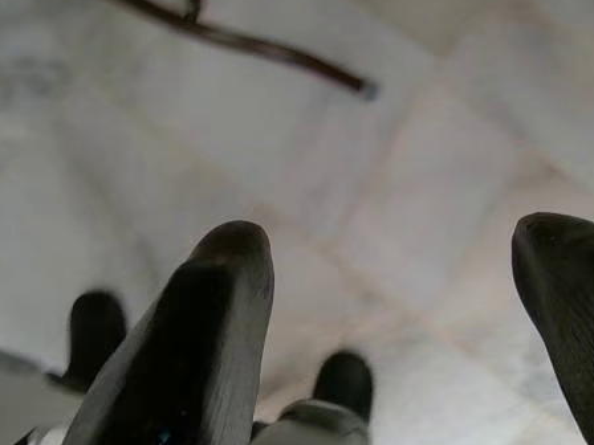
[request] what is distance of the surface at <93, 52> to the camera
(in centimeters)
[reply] 81.3 cm
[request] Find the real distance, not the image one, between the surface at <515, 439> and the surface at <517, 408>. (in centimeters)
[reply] 3.5 cm
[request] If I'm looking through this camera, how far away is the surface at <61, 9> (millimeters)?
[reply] 837 mm
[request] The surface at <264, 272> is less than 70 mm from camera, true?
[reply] no
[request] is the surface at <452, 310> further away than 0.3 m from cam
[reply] yes
